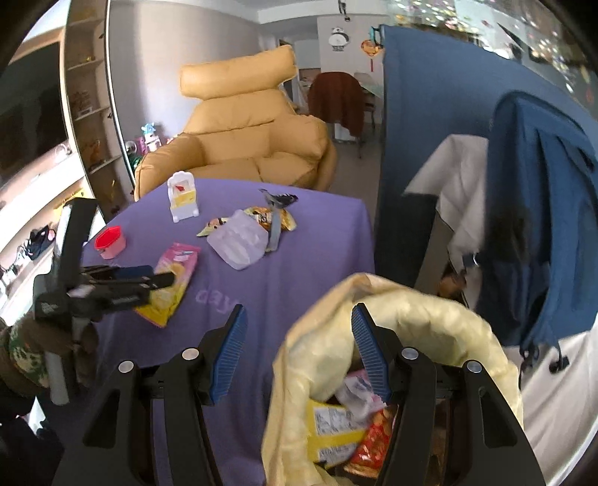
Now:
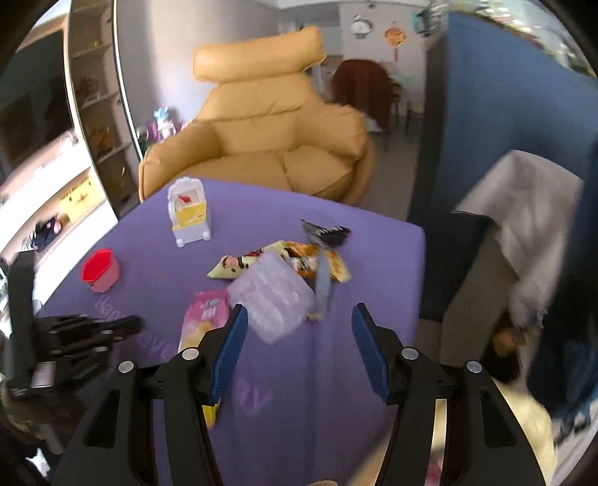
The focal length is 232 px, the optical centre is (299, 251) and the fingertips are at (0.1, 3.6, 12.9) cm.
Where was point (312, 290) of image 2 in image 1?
[268, 233]
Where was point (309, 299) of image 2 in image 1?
[267, 240]
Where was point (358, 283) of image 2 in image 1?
[304, 231]
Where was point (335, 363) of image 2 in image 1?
[282, 278]
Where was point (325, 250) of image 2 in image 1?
[278, 209]
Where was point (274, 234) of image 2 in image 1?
[246, 208]
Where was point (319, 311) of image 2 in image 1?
[273, 247]
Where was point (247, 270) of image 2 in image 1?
[224, 225]
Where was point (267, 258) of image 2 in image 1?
[237, 216]
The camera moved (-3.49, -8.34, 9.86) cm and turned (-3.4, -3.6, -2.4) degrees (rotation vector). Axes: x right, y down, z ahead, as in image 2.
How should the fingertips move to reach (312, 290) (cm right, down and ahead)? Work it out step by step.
In image 1: (268, 233)
Lens distortion: small
Without the rotation = (268, 233) rotated by (3.4, 3.6, 2.4) degrees = (284, 218)
Disparity in y = 218 − 290 = -72 px
Pixels from centre = 218 − 251 = -33 px
Depth = (focal length × move down − pixels from centre × move ahead) ÷ disparity = (232 × (-8.34) − (-33) × 9.86) ÷ (-72) = (-1934.88 − (-325.38)) ÷ (-72) = -1609.5 ÷ (-72) = 22.4 cm
Right of the camera = (x − centre x) × depth ÷ focal length = (312 − 299) × 22.4 ÷ 232 = 1.3 cm
Down from the camera = (y − centre y) × depth ÷ focal length = (290 − 251) × 22.4 ÷ 232 = 3.8 cm
From the fingertips = (right, down, depth) − fingertips = (1.3, 3.8, 22.4) − (0.1, 3.6, 12.9) = (1.2, 0.2, 9.5) cm
If I closed now, would that point be between the fingertips? no
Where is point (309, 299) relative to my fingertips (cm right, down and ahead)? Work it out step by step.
In image 1: (267, 240)
Lens distortion: small
Without the rotation = (267, 240) rotated by (3.4, 3.6, 2.4) degrees = (282, 225)
Disparity in y = 225 − 299 = -74 px
Pixels from centre = 225 − 251 = -26 px
Depth = (focal length × move down − pixels from centre × move ahead) ÷ disparity = (232 × (-8.34) − (-26) × 9.86) ÷ (-74) = (-1934.88 − (-256.36)) ÷ (-74) = -1678.52 ÷ (-74) = 22.7 cm
Right of the camera = (x − centre x) × depth ÷ focal length = (309 − 299) × 22.7 ÷ 232 = 1.0 cm
Down from the camera = (y − centre y) × depth ÷ focal length = (299 − 251) × 22.7 ÷ 232 = 4.7 cm
From the fingertips = (right, down, depth) − fingertips = (1.0, 4.7, 22.7) − (0.1, 3.6, 12.9) = (0.9, 1.1, 9.8) cm
If I closed now, would that point be between the fingertips? no
